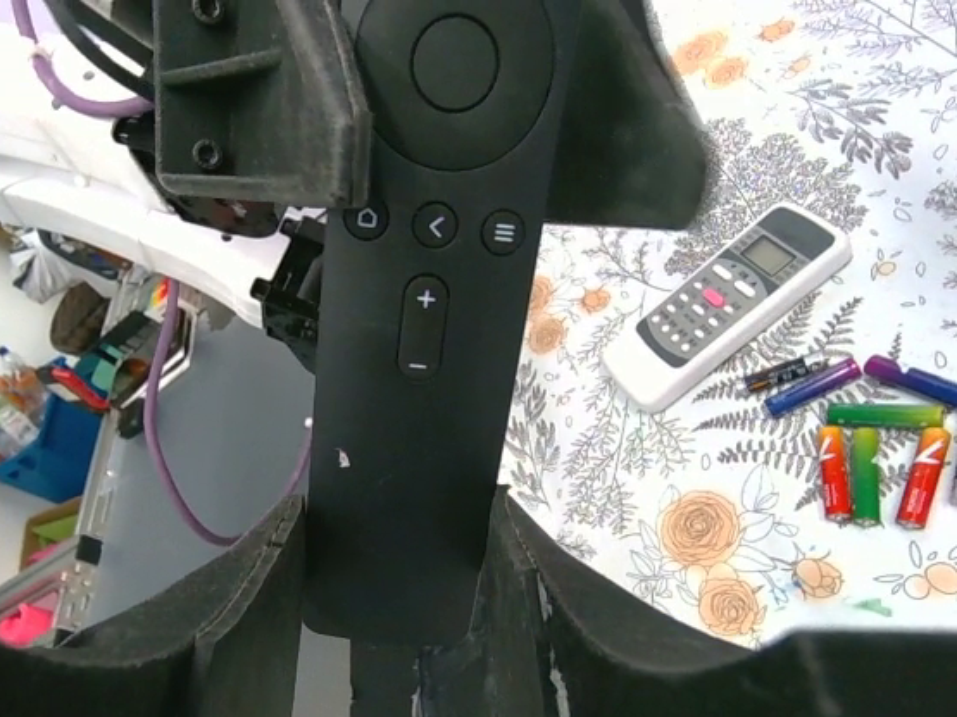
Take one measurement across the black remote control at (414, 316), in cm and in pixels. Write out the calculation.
Real span ≈ 3.7 cm
Edge pixels: (322, 310), (523, 324)
Span in the image = √((523 − 322)² + (324 − 310)²) = 201 px
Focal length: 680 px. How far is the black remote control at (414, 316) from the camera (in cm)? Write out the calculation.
Distance from the camera = focal length × real span ÷ span in the image = 680 × 3.7 ÷ 201 = 12.5 cm
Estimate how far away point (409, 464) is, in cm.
13.3
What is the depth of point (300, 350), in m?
0.44
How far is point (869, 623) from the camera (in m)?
0.27
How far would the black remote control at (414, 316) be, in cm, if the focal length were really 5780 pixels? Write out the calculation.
Distance from the camera = focal length × real span ÷ span in the image = 5780 × 3.7 ÷ 201 = 106.4 cm
